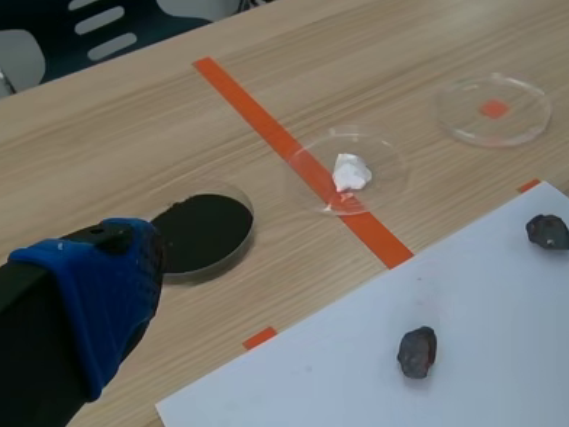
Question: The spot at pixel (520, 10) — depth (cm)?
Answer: 57.7 cm

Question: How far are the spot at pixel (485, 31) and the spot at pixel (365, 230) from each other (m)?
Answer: 0.293 m

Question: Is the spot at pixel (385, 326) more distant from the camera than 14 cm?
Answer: Yes

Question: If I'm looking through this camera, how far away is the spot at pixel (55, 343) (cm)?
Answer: 8.9 cm

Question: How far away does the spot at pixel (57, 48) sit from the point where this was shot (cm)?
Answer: 117.5 cm

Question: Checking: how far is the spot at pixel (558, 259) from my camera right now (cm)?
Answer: 34.6 cm

